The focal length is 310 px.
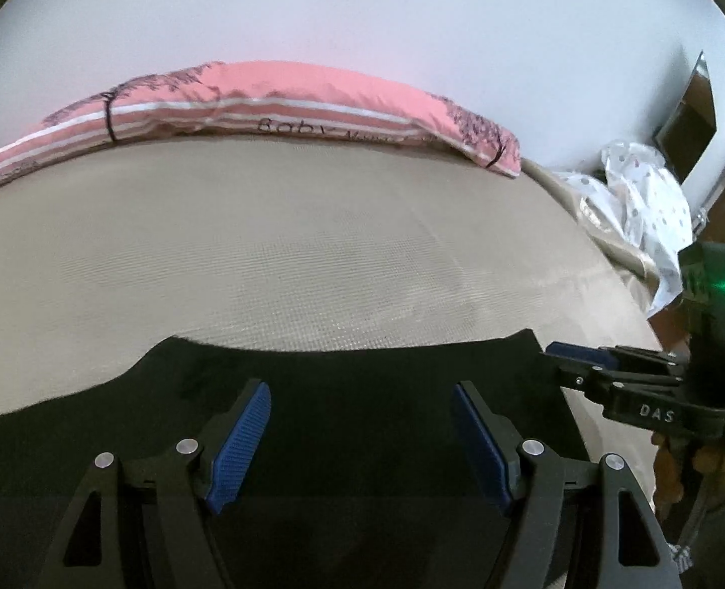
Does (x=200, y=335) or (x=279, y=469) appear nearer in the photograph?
(x=279, y=469)

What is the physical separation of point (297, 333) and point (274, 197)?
0.15 m

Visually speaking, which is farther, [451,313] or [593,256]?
[593,256]

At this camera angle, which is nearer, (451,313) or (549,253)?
(451,313)

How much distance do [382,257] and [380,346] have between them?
0.291ft

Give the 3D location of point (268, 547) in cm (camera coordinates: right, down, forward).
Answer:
(-4.5, 12.0, 10.6)

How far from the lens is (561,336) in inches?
11.02

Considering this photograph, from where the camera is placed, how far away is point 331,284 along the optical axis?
23.3cm

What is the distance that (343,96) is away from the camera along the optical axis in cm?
32.3

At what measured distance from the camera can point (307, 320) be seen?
20.7 centimetres

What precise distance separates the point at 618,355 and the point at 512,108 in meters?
0.67

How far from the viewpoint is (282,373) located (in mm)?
168

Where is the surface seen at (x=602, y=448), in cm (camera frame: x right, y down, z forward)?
(23.0, 14.4, 20.1)

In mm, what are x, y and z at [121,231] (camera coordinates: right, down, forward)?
(-203, -55, 199)

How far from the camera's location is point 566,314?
1.012 feet

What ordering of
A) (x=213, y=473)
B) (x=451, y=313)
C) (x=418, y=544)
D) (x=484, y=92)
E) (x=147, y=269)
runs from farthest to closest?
(x=484, y=92) > (x=451, y=313) > (x=147, y=269) > (x=418, y=544) > (x=213, y=473)

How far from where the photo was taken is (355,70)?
45.1 centimetres

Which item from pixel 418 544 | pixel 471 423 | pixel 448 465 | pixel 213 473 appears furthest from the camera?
pixel 448 465

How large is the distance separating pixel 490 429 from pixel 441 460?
9.9 cm

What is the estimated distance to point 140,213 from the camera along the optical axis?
21.5 centimetres

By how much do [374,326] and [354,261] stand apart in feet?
0.20

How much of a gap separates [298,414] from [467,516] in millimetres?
115

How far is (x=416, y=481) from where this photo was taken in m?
0.15
